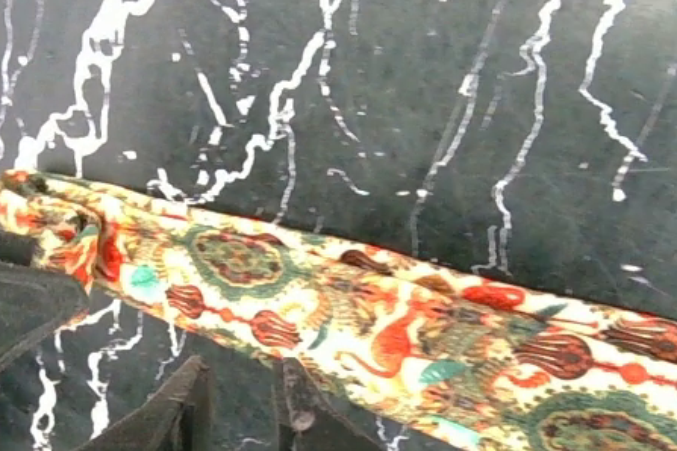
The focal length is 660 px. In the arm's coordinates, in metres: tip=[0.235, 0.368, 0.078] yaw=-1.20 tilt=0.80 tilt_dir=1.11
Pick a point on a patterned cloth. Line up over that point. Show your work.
Patterned cloth: pixel (532, 374)
Going straight down, the gripper lands at: (342, 310)
Offset right in the image ≈ 0.053 m
Offset up in the image ≈ -0.007 m
Image right, in the arm's axes = (cos(yaw), sin(yaw)) = (cos(-1.20), sin(-1.20)) = (0.362, -0.932)
Image up, in the arm's axes = (-sin(yaw), cos(yaw)) = (0.932, 0.362)
Move = offset right · image right + offset up · image up = 0.053 · (0.362, -0.932) + (-0.007) · (0.932, 0.362) = (0.013, -0.052) m
Goal = tip + move = (0.235, 0.368) + (0.013, -0.052) = (0.248, 0.316) m
Length of the move = √(0.013² + (-0.052)²) = 0.054 m
Lined up to begin with (within 0.02 m)? 0.054 ≥ 0.02, so no
